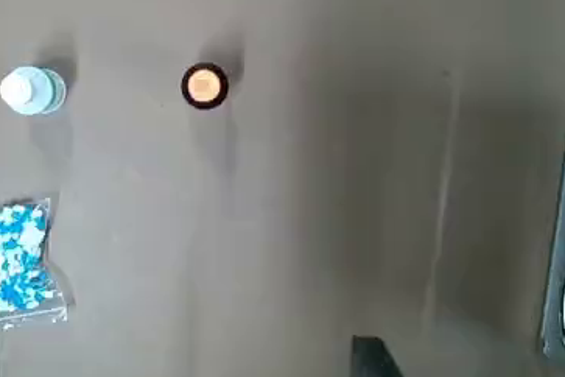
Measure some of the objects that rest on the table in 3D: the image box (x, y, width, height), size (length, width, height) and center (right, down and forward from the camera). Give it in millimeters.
- small white bottle: [0, 67, 67, 48]; [42, 36, 101]; [-236, -94, 561] mm

